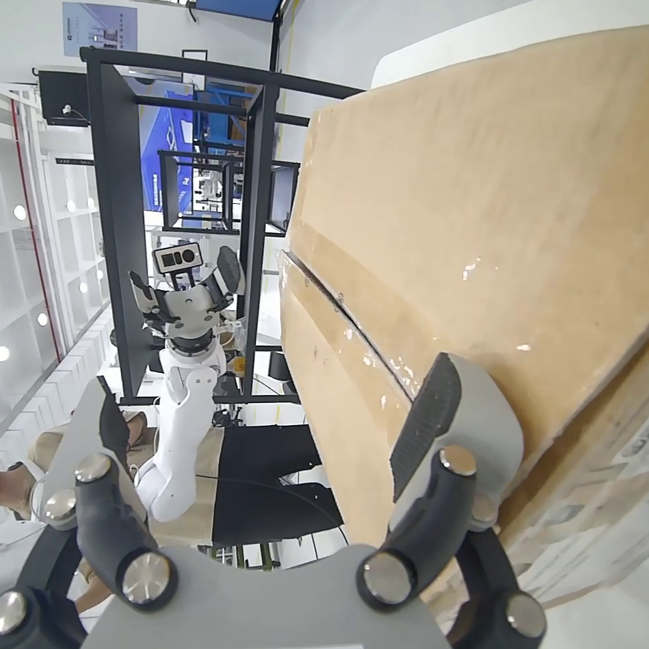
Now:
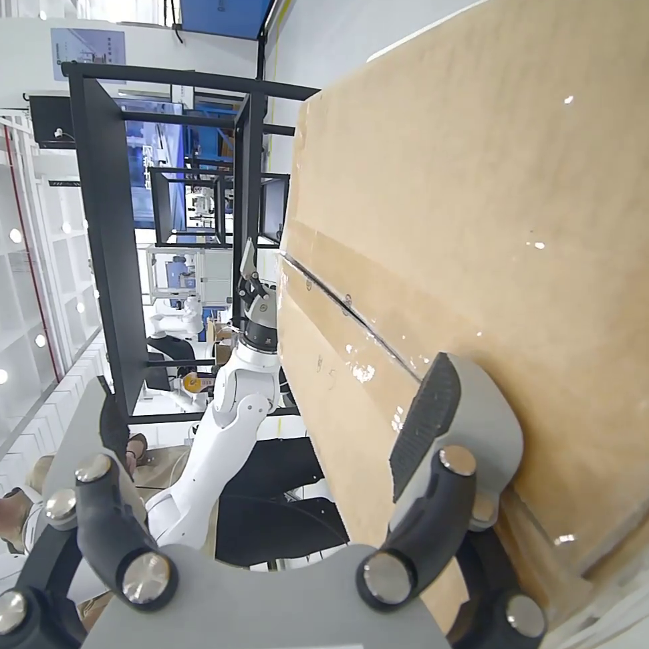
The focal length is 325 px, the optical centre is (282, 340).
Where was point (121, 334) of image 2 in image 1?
[129, 318]
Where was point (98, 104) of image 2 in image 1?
[114, 89]
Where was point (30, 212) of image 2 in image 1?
[35, 189]
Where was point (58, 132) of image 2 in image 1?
[66, 109]
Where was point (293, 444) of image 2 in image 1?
[291, 430]
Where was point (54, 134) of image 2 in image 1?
[62, 110]
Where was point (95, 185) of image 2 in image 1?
[109, 169]
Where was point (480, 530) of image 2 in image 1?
on the gripper
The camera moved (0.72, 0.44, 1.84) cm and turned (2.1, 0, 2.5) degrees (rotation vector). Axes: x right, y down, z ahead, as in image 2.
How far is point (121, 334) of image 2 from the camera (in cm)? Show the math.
In image 1: (129, 318)
Lens distortion: small
Without the rotation = (129, 318) rotated by (-2.1, 0, -2.5) degrees = (129, 337)
Shift in x = 129 - 121 = 8 px, too small to triangulate
Depth by eye: about 76.6 cm
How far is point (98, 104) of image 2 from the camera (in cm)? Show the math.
In image 1: (114, 89)
Lens distortion: too large to triangulate
Depth by eye: about 61.0 cm
